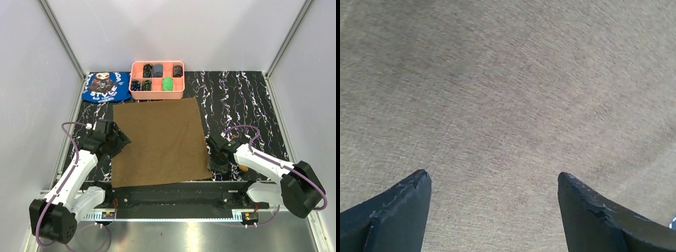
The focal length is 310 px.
extra depth of the spot at (x=534, y=167) over the napkin at pixel (x=507, y=82): 5 cm
measured depth of the spot at (x=459, y=183): 25 cm
the spot at (x=357, y=16) depth from viewpoint: 18 cm
spatial distance the spot at (x=364, y=91) to the napkin at pixel (x=507, y=82): 10 cm
the spot at (x=558, y=208) depth: 32 cm
the spot at (x=595, y=28) or the spot at (x=364, y=91) farther away: the spot at (x=595, y=28)
